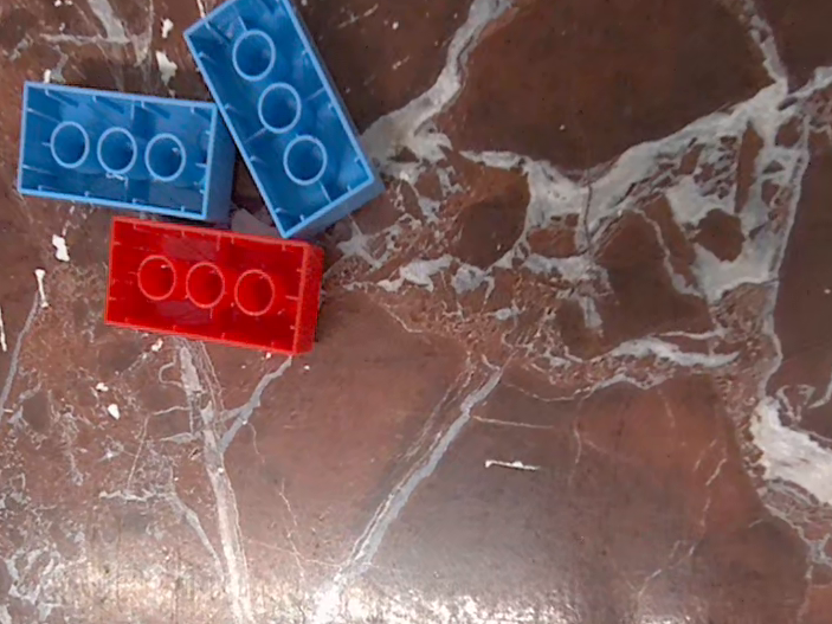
Which vertical line of a 3x3 composition grid lies closer to the red lego at (x=200, y=282): left or right?
Left.
If this photo were printed on thin paper and viewed from the printed side, on which side would the red lego at (x=200, y=282) be: left or right?
Left.
Ranked by vertical place in the image, with rank 1 nearest the top edge, which of the red lego at (x=200, y=282) or the blue brick at (x=271, y=89) has the lower-numbered rank?
The blue brick.
If you faced the camera, which of your ears, left or right, would be nearer to the blue brick at (x=271, y=89)?
Right.
